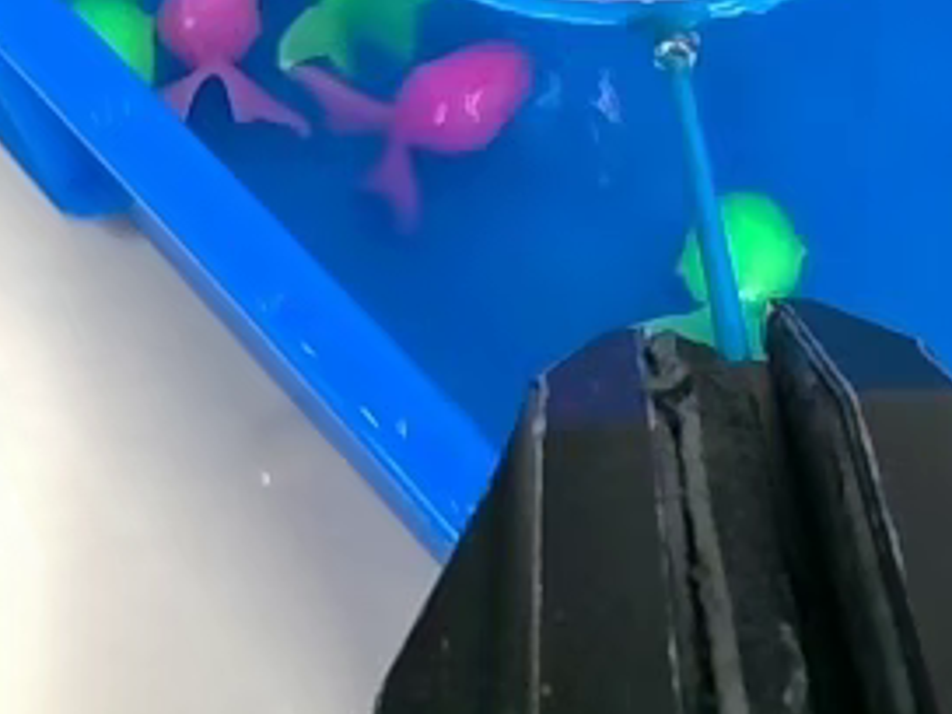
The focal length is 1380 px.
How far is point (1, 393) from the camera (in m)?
0.24
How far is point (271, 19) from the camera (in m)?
0.26
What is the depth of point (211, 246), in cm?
16.7
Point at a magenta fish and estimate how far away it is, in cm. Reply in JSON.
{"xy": [460, 99], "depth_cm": 23.7}
